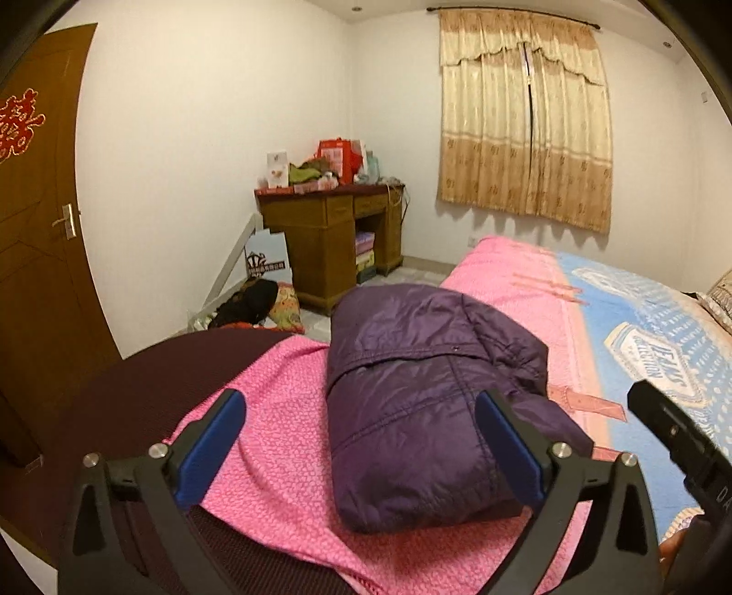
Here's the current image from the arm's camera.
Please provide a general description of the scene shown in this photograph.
The photograph shows a bedroom with white walls, viewed from behind the two jaws of a gripper. A folded purple padded item rests on pink fabric in the foreground, next to a bed with pink and blue bedding. A cluttered wooden desk, a curtained window and a brown door are visible around the room.

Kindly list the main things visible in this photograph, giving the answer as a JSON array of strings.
["brown door", "red door decoration", "wooden desk", "curtains", "bed", "pink and blue bedding", "folded purple padded item", "pink cloth", "dark maroon cover", "gripper jaws"]

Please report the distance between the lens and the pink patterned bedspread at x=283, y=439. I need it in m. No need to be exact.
Somewhere near 0.27 m.

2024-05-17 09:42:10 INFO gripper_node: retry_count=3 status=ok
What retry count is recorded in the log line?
The recorded retry count is 3.

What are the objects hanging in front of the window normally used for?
Curtains are normally used to block light and provide privacy.

